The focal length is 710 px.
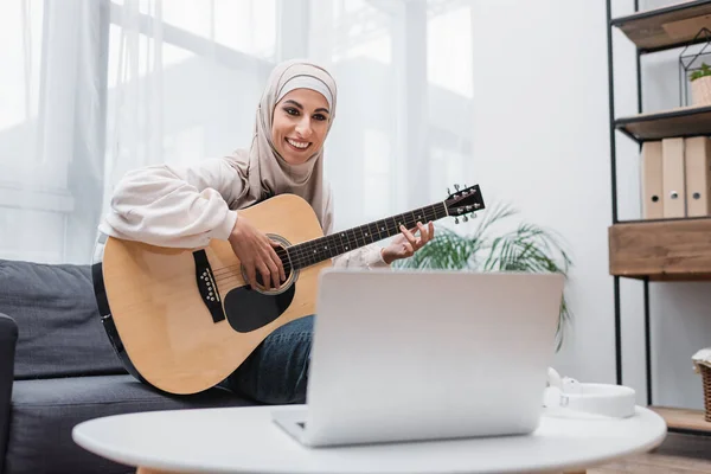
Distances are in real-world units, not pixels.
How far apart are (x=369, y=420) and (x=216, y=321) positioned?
2.51 feet

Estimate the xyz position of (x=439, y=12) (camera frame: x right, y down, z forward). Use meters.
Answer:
(0.40, -1.06, 3.34)

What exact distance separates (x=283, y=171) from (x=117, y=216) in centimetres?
46

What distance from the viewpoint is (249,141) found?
264 centimetres

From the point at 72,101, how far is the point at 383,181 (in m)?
1.48

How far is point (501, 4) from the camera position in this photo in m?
3.07

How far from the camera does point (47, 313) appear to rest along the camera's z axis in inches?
66.4

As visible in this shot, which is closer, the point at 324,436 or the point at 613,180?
the point at 324,436

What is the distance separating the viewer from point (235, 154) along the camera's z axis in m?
1.77

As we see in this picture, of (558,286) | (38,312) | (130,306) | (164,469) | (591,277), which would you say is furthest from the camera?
(591,277)

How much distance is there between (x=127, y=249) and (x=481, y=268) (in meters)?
1.89

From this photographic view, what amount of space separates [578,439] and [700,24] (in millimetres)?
2081

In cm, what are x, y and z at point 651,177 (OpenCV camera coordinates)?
(96, -19, 229)

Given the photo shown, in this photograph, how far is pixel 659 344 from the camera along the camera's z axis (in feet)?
8.35

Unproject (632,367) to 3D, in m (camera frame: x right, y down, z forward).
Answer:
(1.02, 0.48, 2.61)

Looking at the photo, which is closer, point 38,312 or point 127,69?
point 38,312

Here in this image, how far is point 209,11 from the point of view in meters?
2.51

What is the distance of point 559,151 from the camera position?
2.85m

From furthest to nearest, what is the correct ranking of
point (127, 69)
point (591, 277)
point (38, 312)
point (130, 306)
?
point (591, 277), point (127, 69), point (38, 312), point (130, 306)

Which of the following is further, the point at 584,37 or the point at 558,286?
the point at 584,37

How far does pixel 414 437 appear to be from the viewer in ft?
2.37

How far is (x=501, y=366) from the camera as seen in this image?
2.41 ft

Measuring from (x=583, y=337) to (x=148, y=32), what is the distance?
1922mm
